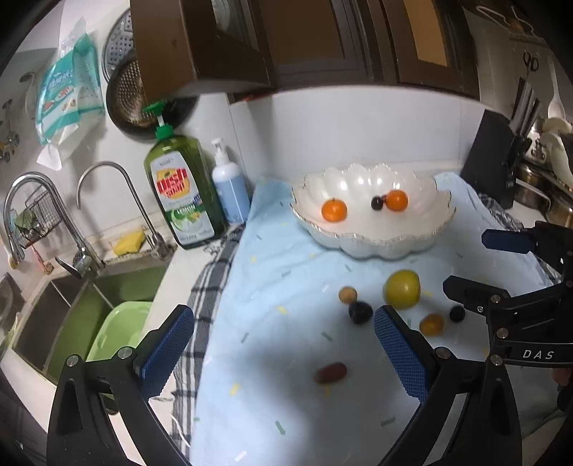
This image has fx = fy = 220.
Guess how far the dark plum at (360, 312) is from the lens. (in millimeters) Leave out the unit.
224
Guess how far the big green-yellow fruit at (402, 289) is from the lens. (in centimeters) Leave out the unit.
21.4
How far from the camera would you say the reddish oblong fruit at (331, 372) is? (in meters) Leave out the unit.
0.184
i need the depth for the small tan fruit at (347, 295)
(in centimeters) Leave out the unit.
25.1
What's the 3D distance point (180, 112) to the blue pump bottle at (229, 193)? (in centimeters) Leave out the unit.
21.1
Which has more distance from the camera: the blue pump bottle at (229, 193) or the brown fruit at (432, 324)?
blue pump bottle
